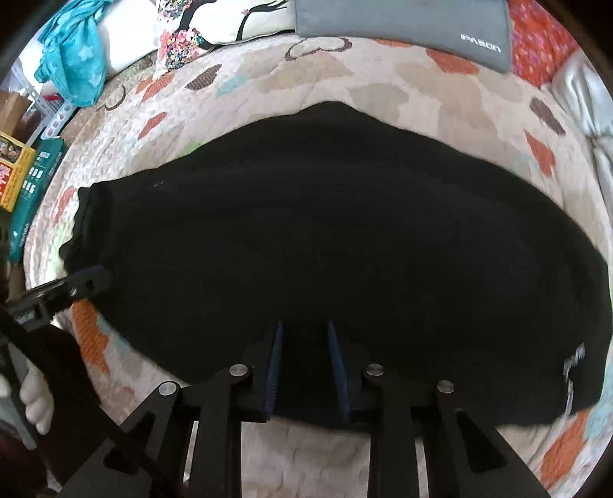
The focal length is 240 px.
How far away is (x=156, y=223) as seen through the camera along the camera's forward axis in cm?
17.3

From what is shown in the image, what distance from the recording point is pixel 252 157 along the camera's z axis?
0.537 ft

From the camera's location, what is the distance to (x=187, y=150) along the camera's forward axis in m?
0.219

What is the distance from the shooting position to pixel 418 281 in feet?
0.392

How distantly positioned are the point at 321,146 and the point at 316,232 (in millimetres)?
67

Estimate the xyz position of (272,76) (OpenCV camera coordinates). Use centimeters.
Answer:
(-4.1, -24.8, 23.9)

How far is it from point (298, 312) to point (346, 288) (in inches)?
1.17

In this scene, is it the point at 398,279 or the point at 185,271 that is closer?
the point at 398,279

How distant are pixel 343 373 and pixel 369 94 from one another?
24.4 cm

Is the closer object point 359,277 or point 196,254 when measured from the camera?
point 359,277

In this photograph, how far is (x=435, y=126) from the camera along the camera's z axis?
0.167 metres

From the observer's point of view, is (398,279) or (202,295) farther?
(202,295)

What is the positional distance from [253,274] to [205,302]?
0.039 meters

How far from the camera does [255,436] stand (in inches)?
4.53

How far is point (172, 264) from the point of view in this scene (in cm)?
15.9

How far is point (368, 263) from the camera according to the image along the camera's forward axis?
5.05 inches

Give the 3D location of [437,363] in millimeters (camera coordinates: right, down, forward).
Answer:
(73, 54, 105)
